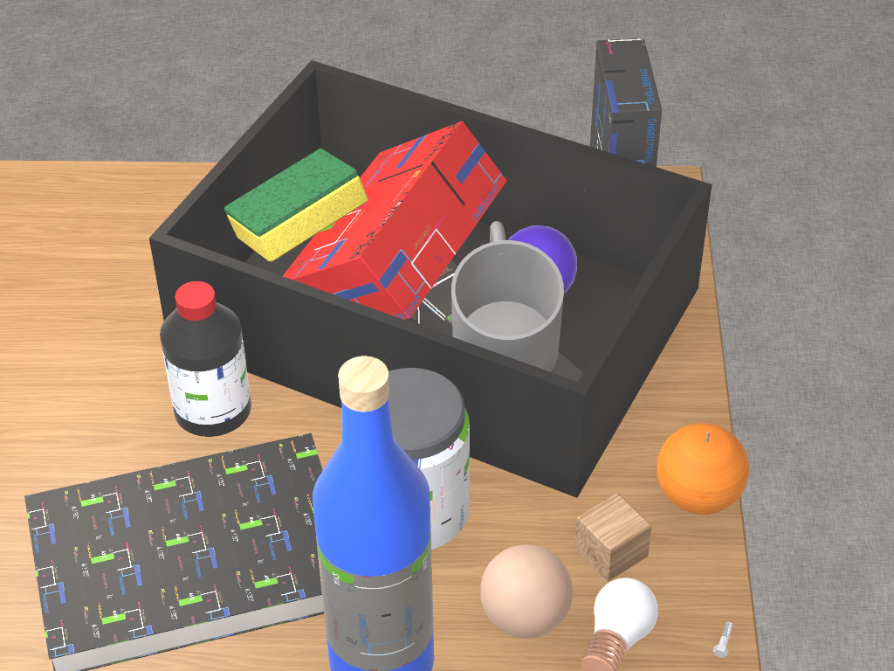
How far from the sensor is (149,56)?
9.448 feet

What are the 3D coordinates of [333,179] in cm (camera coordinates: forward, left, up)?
(142.9, 9.3, 12.8)

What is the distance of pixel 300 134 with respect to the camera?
61.64 inches

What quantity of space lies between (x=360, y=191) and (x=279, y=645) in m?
0.386

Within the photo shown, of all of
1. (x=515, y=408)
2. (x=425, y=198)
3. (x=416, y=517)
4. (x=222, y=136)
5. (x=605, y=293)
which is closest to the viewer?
(x=416, y=517)

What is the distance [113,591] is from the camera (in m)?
1.274

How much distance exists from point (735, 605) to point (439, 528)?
226mm

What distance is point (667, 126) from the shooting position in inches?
107.93

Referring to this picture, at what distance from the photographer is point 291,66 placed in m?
2.856

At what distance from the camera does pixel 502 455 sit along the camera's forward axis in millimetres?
1371

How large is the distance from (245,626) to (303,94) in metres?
0.503

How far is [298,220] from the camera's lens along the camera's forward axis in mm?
1418

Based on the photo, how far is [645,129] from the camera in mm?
1451

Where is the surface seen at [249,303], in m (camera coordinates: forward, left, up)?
(1.393, 0.158, 0.025)

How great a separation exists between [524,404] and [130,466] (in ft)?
1.059

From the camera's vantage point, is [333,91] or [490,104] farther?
[490,104]

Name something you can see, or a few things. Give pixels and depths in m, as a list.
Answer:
- bottle (205,363): 1.348 m
- ball (526,591): 1.228 m

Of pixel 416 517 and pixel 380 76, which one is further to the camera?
pixel 380 76
